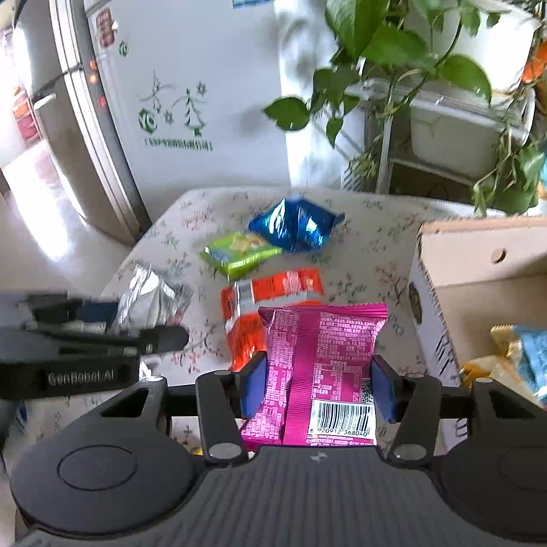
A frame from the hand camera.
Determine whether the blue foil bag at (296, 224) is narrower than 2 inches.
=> No
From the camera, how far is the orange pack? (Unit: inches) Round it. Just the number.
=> 11
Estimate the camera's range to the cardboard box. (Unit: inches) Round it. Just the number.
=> 11
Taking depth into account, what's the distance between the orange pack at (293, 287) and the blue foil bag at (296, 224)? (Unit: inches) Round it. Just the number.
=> 3
